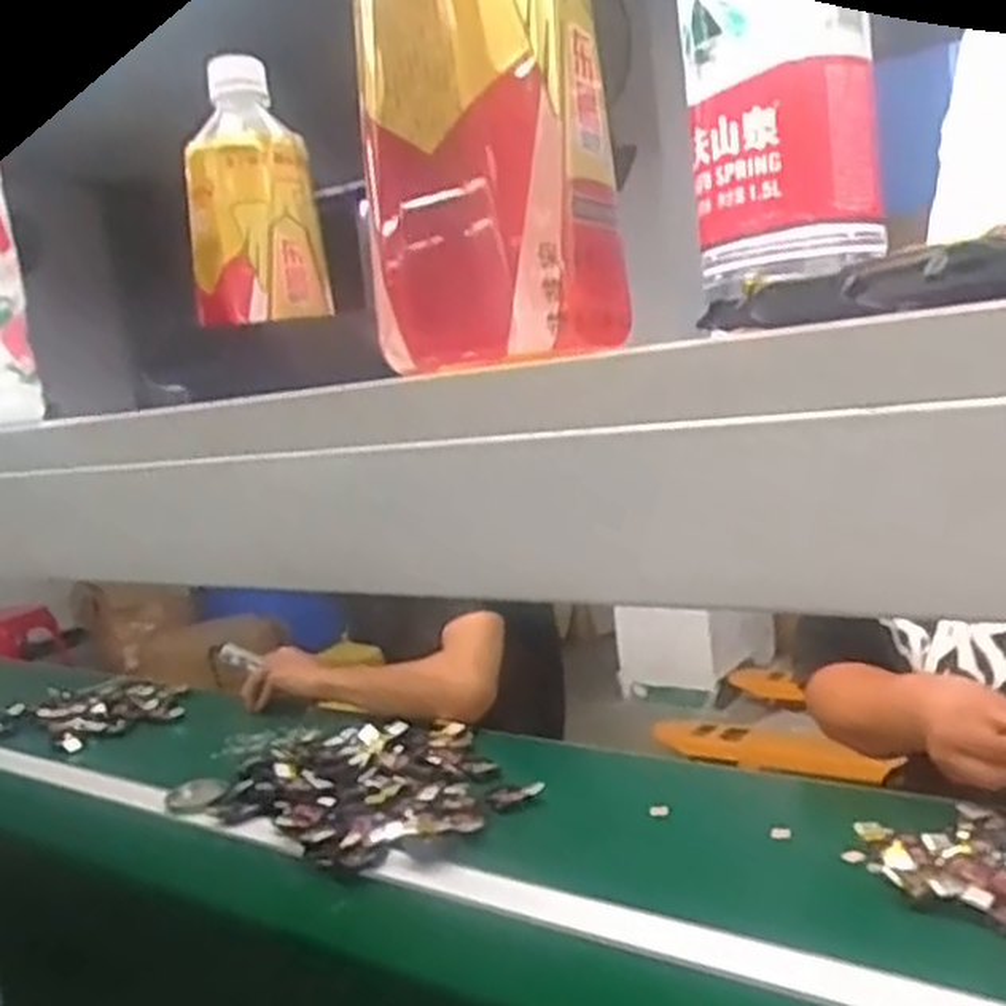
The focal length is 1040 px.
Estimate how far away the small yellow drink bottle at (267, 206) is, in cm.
55.5
